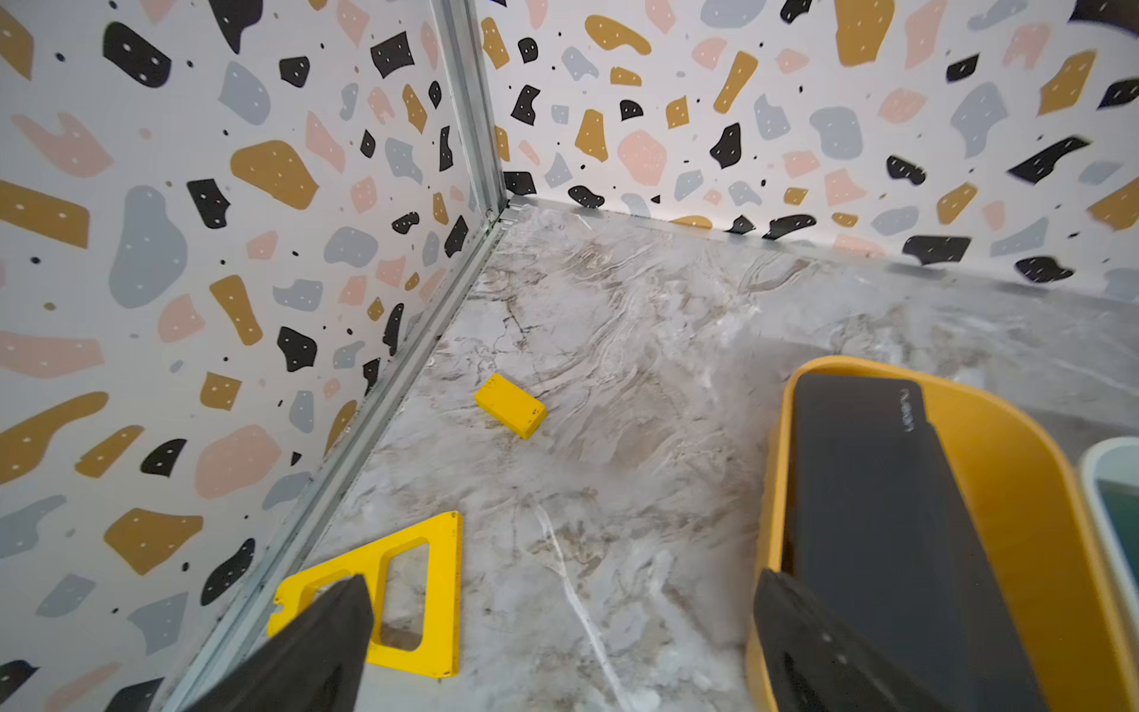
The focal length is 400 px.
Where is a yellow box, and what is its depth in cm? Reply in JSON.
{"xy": [519, 411], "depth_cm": 34.7}
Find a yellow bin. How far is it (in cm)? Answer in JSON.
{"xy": [1018, 483], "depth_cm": 26.1}
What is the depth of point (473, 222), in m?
0.539
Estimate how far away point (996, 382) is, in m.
0.351
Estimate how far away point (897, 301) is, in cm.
40.9
